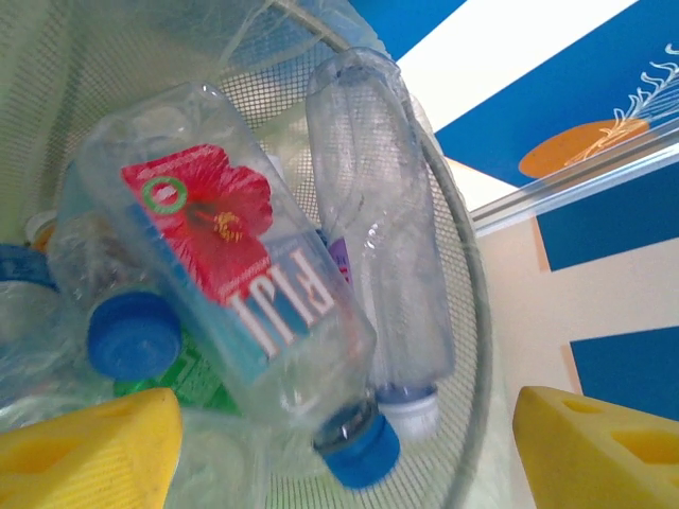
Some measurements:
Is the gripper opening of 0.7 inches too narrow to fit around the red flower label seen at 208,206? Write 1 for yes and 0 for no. 1
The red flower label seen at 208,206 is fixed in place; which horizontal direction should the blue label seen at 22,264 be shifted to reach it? right
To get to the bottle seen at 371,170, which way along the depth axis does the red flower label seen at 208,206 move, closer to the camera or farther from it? farther
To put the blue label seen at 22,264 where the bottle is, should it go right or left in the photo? right
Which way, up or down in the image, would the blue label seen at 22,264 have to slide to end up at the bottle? up
